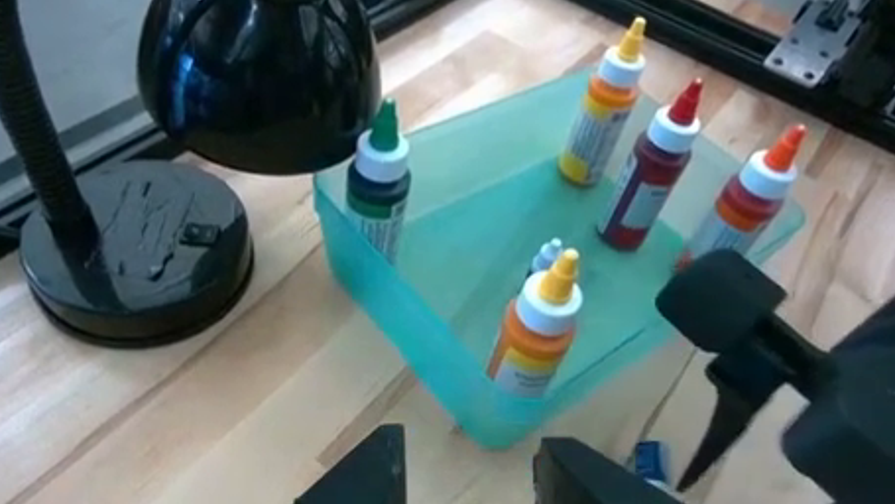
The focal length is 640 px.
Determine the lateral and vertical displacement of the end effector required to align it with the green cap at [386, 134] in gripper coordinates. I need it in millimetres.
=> 28 millimetres left, then 45 millimetres up
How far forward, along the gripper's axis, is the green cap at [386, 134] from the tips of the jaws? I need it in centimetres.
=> Approximately 24.5 centimetres
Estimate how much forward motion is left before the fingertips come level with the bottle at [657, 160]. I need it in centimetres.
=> Approximately 30.3 centimetres
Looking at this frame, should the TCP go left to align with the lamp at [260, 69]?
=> Yes
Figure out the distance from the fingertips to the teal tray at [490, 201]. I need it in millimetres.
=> Approximately 367 millimetres
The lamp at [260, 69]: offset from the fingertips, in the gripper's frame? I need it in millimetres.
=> 84 millimetres left, then 74 millimetres up, then 218 millimetres forward
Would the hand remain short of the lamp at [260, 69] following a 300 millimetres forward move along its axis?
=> No
